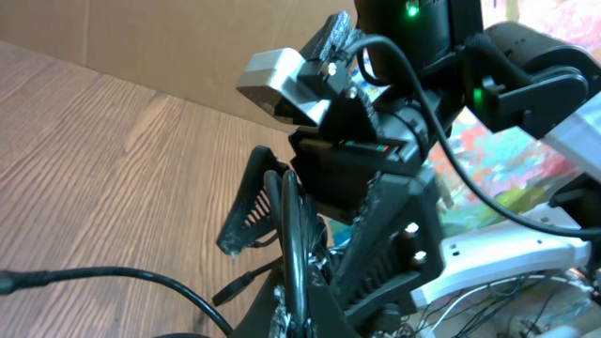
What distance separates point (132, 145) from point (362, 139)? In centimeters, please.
53.5
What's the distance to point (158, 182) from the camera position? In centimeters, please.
54.2
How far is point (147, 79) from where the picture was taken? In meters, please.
0.733
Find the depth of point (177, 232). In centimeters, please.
48.6
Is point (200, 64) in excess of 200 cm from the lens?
No
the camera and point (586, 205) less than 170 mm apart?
No
